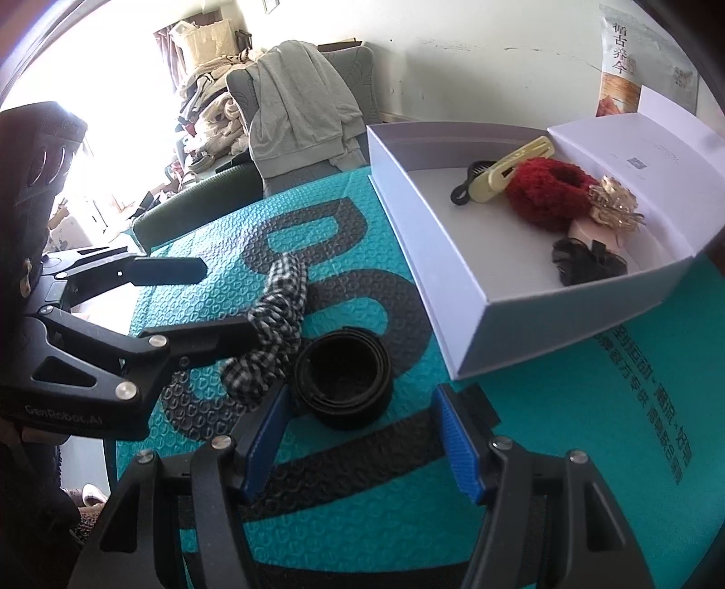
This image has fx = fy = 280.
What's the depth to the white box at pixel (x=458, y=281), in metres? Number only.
0.100
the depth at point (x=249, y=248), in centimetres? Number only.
20.1
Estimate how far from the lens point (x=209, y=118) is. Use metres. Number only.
1.317
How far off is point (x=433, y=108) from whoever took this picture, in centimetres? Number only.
63.1
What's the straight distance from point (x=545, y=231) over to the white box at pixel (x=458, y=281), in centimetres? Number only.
14.6
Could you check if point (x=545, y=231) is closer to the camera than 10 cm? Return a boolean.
false
